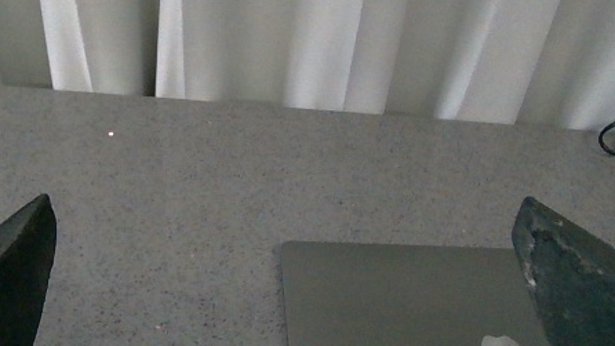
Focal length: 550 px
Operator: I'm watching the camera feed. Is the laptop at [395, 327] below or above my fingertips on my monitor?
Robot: Below
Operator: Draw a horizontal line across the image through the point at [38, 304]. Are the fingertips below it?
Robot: No
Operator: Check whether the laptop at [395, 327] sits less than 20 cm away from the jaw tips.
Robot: No
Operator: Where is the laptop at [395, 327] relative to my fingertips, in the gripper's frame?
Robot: 11.5 cm to the right; 27.7 cm down; 18.9 cm forward
